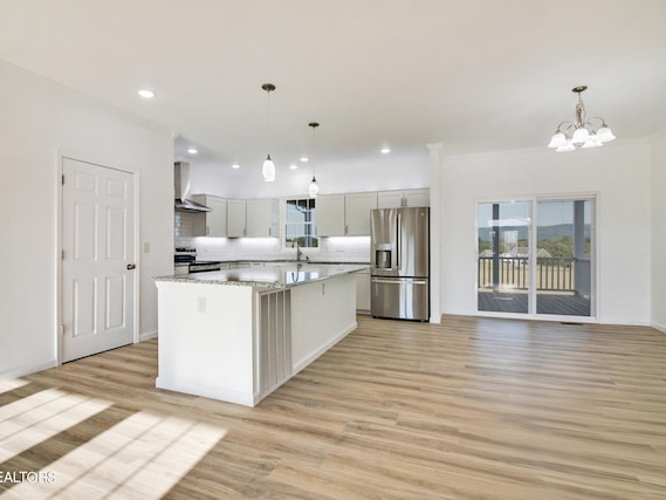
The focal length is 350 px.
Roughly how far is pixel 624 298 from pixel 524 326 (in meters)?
1.60

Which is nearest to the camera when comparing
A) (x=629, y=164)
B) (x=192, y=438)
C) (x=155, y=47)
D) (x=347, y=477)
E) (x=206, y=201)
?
(x=347, y=477)

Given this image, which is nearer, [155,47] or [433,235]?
[155,47]

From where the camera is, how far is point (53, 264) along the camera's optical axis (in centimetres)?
336

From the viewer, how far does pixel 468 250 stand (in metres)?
6.10

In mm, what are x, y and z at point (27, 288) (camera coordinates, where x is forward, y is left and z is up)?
(3163, 2819, -356)

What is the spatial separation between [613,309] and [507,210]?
2.15 m

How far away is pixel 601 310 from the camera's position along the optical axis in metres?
5.51

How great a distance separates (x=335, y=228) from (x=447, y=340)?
9.95 feet

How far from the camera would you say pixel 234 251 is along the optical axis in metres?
7.68

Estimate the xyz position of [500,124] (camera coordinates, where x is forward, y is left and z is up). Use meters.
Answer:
(4.57, -2.16, 1.62)

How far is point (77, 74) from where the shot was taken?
3128 millimetres

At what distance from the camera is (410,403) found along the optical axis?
2.71 meters

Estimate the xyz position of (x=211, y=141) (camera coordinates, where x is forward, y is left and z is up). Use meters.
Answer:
(5.18, 1.82, 1.62)

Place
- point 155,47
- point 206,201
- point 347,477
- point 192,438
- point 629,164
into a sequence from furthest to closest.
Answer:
point 206,201 → point 629,164 → point 155,47 → point 192,438 → point 347,477

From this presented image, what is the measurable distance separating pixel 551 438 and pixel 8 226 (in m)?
4.53

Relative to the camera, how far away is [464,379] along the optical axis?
319cm

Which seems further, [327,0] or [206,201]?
[206,201]

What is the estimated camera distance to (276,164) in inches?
264

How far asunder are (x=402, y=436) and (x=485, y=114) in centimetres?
369

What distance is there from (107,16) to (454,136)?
4245mm

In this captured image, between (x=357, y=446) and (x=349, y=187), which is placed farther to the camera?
(x=349, y=187)

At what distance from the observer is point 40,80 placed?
3.22m
